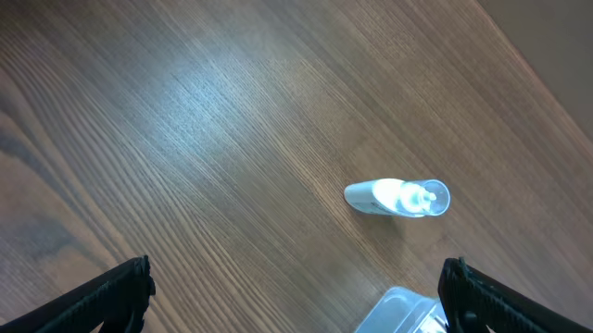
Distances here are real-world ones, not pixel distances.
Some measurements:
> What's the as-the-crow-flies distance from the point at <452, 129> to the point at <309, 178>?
21.8 cm
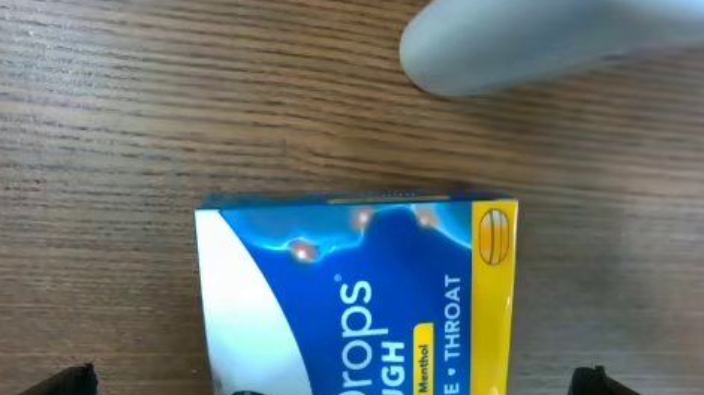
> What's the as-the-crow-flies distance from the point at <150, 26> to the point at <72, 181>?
4.8 cm
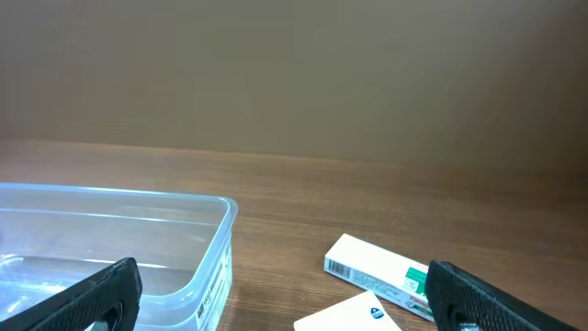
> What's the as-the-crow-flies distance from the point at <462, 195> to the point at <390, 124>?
18.3 cm
